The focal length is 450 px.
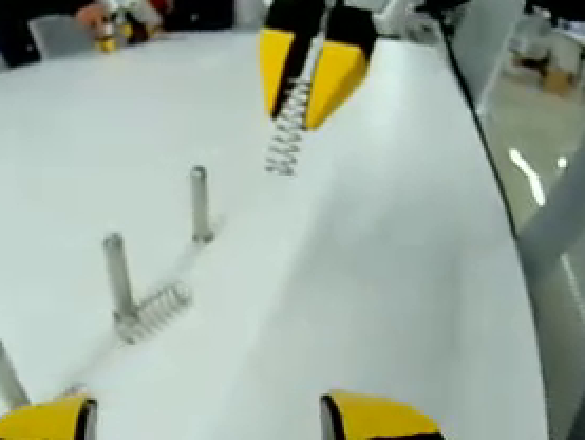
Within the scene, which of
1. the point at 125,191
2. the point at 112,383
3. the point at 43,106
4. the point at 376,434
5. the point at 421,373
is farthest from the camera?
the point at 43,106

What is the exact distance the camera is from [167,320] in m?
0.254

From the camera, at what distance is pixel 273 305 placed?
274 mm

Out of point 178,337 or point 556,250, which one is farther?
point 556,250

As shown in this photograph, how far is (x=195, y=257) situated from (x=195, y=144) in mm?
232

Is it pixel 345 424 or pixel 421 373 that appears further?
pixel 421 373

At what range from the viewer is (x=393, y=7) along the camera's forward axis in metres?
0.206

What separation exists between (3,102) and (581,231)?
2.980 ft

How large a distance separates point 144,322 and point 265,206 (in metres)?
0.166

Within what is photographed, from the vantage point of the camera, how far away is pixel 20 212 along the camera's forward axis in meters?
0.351

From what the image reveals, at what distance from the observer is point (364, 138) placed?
552mm

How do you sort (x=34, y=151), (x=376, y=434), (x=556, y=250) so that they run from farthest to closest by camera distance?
(x=34, y=151) > (x=556, y=250) > (x=376, y=434)

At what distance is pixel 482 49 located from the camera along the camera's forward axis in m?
1.018

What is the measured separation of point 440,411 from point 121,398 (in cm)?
16.1

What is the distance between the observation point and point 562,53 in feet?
13.637

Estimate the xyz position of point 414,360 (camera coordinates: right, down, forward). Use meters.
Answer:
(0.071, 0.078, 0.238)

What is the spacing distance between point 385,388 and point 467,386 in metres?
0.048

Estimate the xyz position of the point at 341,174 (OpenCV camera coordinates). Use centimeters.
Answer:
(5.0, -4.5, 45.2)

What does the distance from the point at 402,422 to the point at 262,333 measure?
165 mm

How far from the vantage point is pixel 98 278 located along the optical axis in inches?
11.13

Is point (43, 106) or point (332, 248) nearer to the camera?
point (332, 248)

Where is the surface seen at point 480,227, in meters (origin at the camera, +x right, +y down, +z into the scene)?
(0.167, 0.008, 0.371)

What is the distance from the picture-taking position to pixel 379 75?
0.923 metres
